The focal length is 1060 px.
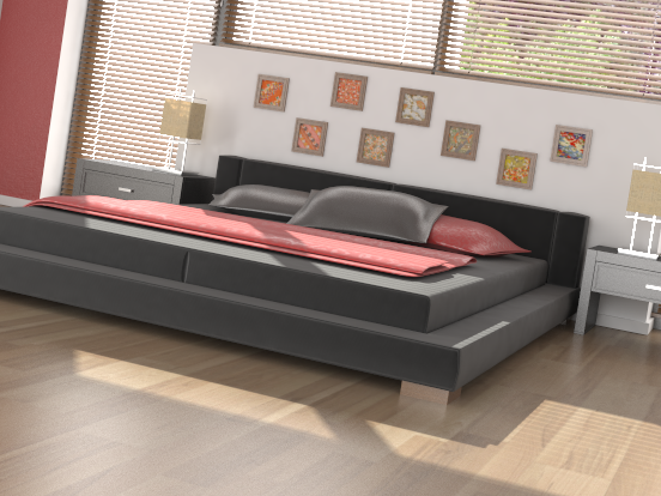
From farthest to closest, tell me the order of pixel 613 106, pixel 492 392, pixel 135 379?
1. pixel 613 106
2. pixel 492 392
3. pixel 135 379

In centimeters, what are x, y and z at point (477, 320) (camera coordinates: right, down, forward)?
(55, 27, 396)

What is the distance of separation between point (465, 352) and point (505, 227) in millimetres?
2256

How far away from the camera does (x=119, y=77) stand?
695 centimetres

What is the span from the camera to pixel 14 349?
132 inches

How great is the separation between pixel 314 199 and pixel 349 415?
2367mm

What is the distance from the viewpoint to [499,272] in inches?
180

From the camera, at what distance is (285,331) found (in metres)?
3.57

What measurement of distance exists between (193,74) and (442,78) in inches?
61.7

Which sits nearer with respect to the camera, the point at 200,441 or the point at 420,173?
the point at 200,441

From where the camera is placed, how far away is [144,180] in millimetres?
6087

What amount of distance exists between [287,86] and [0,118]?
2109mm

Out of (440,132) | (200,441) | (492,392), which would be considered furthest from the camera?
(440,132)

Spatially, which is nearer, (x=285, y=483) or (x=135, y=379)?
(x=285, y=483)

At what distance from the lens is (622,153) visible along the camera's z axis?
5494mm

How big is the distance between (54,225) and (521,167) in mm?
2644

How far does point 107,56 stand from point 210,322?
12.5 feet

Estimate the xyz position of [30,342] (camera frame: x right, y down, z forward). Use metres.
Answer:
(-0.94, 0.29, 3.47)

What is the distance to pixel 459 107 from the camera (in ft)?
19.1

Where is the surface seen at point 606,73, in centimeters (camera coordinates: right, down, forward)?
(155, -98, 583)

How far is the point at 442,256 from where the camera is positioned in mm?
4534

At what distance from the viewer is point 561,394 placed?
3.77 m

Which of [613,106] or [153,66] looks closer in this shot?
[613,106]
